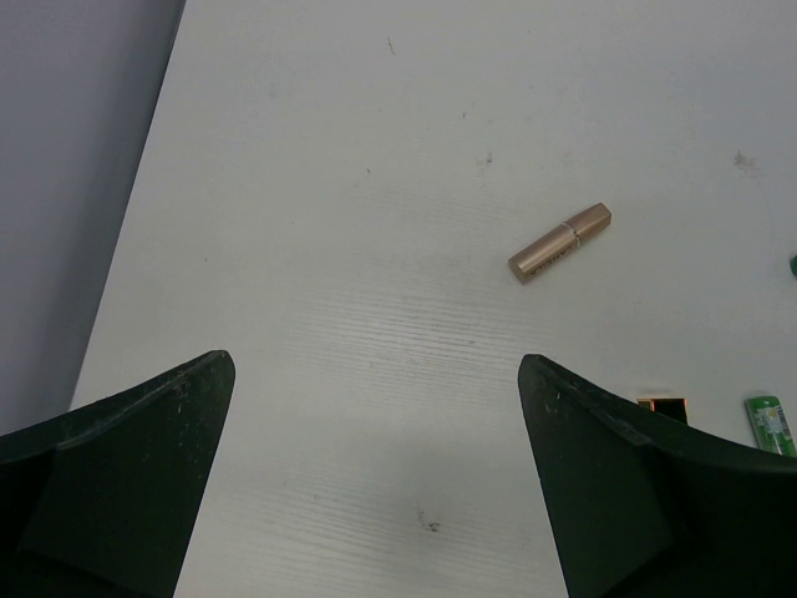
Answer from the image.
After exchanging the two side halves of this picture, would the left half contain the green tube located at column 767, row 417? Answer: yes
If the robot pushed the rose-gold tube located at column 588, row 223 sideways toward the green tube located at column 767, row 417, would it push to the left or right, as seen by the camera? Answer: right
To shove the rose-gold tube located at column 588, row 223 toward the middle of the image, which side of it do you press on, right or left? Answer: right
